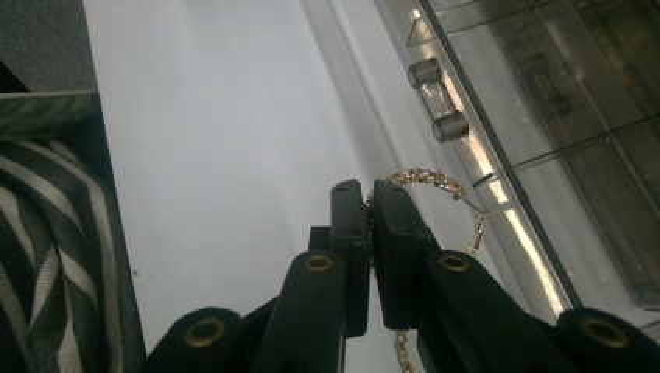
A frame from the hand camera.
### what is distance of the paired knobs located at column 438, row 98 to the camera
0.134 m

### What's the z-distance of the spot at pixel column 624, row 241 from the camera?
0.160 m

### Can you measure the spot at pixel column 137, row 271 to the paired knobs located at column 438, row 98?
0.150 m

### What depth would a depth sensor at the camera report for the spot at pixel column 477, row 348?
0.049 m

